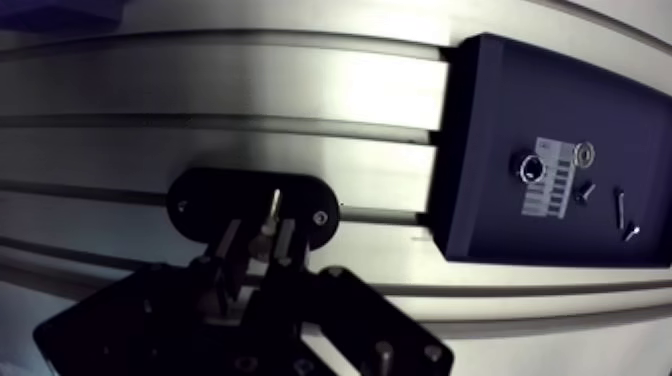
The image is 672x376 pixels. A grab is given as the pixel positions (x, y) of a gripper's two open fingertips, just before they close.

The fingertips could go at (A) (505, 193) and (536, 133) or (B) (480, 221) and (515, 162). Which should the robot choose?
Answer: A

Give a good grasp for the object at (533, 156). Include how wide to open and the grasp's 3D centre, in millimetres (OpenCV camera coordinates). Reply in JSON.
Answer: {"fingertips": [[514, 197], [534, 132]], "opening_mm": 42, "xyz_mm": [117, -20, 211]}

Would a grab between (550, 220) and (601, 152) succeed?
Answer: No

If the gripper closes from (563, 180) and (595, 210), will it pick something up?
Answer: Yes

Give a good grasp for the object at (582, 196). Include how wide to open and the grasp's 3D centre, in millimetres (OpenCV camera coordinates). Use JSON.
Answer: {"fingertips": [[572, 162], [592, 222]], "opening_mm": 50, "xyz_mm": [168, -3, 217]}

